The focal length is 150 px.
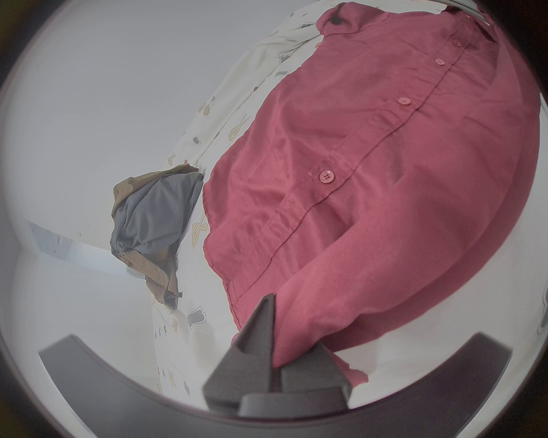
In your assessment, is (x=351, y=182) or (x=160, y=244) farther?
(x=160, y=244)

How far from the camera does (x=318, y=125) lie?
0.432 feet

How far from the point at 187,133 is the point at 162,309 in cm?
75.1

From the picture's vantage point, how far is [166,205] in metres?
0.328

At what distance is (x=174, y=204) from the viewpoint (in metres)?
0.339

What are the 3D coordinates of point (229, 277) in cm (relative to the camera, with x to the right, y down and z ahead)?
(-5.3, 6.8, 16.5)

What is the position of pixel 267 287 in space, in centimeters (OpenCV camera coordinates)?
(-0.6, 6.2, 12.8)

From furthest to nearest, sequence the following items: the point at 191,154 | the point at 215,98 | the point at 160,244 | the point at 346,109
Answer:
1. the point at 191,154
2. the point at 215,98
3. the point at 160,244
4. the point at 346,109

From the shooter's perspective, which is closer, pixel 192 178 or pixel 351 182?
pixel 351 182

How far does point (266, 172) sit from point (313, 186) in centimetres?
8.0

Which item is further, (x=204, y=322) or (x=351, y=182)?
(x=204, y=322)

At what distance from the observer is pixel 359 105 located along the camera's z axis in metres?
0.106

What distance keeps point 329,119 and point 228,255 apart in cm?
18.2

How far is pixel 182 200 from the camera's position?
350 millimetres

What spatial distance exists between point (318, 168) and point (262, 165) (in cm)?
9.0

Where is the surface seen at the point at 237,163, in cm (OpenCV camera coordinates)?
(-6.1, -9.4, 23.4)

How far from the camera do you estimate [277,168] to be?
15.5 cm

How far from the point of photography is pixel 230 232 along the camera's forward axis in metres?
0.173

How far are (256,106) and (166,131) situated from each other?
2.787ft

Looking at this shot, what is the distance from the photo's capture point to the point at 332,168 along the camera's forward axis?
0.102 metres

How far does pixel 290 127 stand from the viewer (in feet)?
0.511

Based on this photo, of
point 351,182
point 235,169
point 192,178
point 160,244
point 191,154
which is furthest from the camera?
point 191,154

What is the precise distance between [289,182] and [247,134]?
196 millimetres
